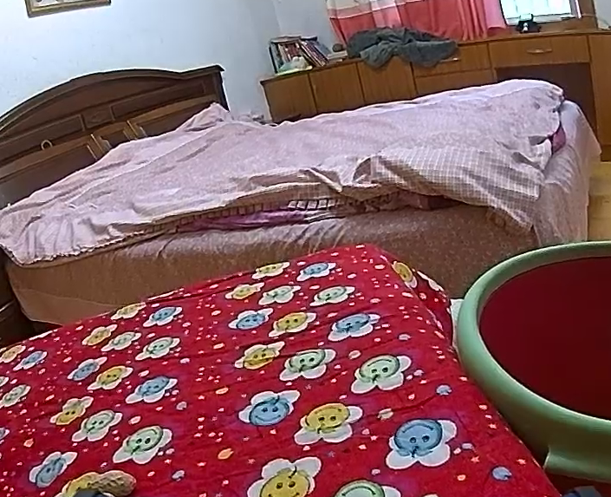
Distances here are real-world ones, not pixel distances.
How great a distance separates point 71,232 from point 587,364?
1.662 m

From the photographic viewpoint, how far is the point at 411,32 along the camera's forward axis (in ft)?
10.940

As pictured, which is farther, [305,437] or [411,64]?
[411,64]

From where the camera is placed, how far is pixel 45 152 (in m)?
2.332

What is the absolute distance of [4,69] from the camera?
2.205 meters

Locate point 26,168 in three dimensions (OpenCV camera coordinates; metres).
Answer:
(-1.295, -0.417, 2.235)

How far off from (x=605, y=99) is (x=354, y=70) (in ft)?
5.382

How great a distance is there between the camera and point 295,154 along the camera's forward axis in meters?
1.696

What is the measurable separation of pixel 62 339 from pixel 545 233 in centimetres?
78.9

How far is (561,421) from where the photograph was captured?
23.3cm

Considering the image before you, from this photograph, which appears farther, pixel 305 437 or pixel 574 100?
pixel 574 100

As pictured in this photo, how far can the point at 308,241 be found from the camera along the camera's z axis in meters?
1.118

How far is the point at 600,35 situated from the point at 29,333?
321.8 centimetres

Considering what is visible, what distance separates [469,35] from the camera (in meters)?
3.263

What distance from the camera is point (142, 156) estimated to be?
243.7cm

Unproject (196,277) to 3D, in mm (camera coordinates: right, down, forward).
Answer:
(-274, 68, 1319)

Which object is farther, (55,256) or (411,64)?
(411,64)

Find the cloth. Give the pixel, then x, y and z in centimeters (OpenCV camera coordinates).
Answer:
[332,433], at (1.5, 10.3, 28.5)
